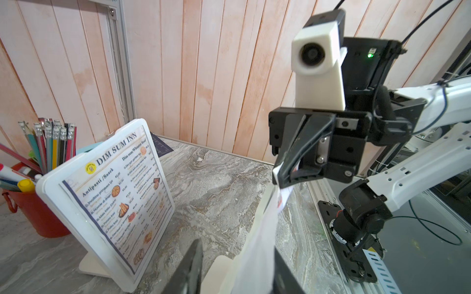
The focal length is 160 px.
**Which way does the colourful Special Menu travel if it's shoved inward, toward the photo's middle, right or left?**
right

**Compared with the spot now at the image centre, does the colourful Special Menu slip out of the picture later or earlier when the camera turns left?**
later

